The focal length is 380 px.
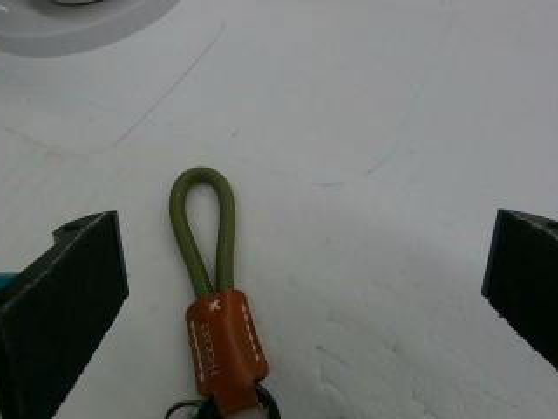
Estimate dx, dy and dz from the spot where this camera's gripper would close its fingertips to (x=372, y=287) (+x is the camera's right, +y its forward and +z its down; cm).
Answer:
(3.2, 3.7, 2.4)

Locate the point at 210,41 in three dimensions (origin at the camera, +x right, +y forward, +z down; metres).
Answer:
(-0.044, 0.241, -0.108)

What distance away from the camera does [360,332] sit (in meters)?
0.141

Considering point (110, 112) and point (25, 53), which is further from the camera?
point (25, 53)

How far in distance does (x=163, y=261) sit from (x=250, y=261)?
3.8cm

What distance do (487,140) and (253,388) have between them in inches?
5.99

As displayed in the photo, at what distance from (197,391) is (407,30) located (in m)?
0.224

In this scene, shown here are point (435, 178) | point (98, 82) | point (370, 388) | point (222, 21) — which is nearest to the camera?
point (370, 388)

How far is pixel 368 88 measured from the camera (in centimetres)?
20.7

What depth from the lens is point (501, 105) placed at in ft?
0.634

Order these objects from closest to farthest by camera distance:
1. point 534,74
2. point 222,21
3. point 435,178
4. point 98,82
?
point 435,178, point 534,74, point 98,82, point 222,21

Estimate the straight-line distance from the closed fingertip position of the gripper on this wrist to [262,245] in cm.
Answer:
5.2

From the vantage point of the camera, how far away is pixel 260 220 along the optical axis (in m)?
0.168

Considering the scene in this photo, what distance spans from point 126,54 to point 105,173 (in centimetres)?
9.8

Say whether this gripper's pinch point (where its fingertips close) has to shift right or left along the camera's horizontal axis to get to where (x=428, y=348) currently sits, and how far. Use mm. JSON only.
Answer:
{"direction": "right", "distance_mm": 49}

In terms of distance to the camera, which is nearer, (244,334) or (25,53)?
(244,334)

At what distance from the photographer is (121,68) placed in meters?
0.234

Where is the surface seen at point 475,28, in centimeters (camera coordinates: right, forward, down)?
(11.5, 22.6, -10.6)

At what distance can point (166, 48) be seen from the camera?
0.793 feet

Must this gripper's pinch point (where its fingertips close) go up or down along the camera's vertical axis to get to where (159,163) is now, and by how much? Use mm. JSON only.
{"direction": "up", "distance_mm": 30}

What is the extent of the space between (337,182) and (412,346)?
76 mm

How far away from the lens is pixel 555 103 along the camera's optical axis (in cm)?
19.1

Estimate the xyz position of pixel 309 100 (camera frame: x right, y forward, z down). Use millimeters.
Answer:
(16, 206, -59)

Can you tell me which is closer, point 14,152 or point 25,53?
point 14,152

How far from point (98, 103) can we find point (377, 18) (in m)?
0.179

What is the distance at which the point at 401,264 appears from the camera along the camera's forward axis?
0.503 ft

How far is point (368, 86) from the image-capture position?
0.208 meters
